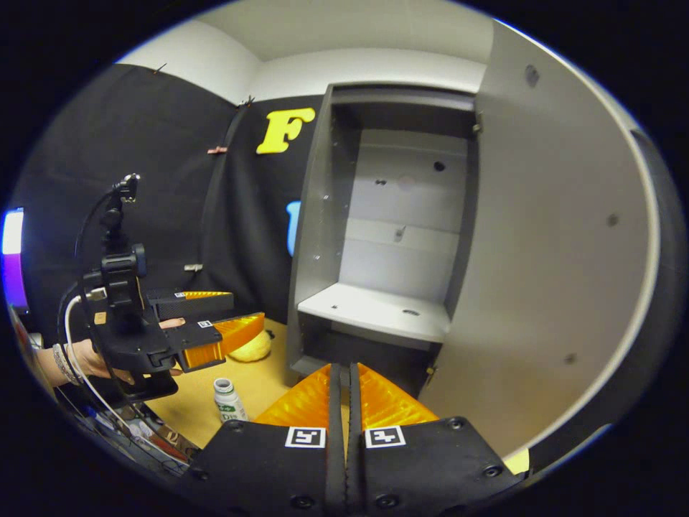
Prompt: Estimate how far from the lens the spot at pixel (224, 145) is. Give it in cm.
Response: 116.7cm

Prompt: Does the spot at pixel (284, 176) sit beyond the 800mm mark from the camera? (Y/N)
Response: Y

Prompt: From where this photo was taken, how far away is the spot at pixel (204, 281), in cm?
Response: 107.8cm

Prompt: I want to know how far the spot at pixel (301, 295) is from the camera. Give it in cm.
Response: 52.4cm

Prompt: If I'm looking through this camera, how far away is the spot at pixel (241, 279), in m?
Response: 1.104m

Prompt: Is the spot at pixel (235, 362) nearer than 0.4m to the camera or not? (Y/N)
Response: N

